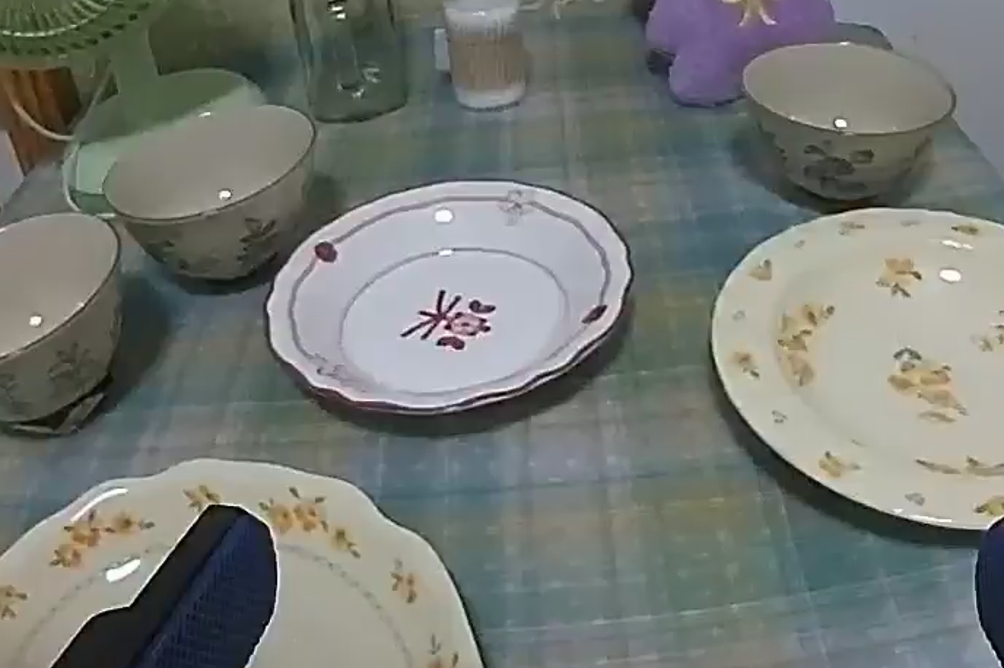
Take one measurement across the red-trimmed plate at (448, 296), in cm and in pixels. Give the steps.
Real size ≈ 17.4 cm
Opposite edges: (271, 337), (628, 255)
Size in the image = √((628 - 271)² + (337 - 255)²) = 366 px
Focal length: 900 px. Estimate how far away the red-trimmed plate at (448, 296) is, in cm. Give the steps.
Distance = focal length · real size / size in the image = 900 · 17.4 / 366 = 42.8 cm
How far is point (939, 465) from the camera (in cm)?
34.6
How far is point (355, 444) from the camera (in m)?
0.379
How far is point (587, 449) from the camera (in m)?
0.376
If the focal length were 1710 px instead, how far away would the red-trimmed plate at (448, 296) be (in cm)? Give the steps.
Distance = focal length · real size / size in the image = 1710 · 17.4 / 366 = 81.3 cm
